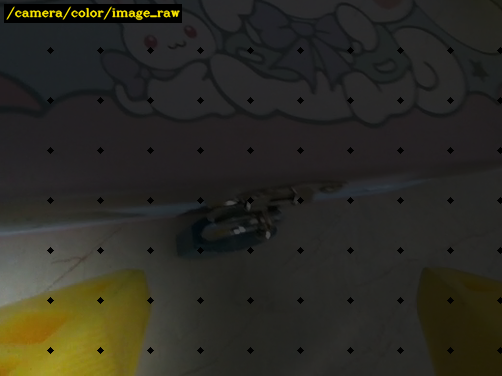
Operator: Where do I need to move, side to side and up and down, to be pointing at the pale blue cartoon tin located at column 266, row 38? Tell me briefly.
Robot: Approximately 3 mm to the left and 60 mm up.
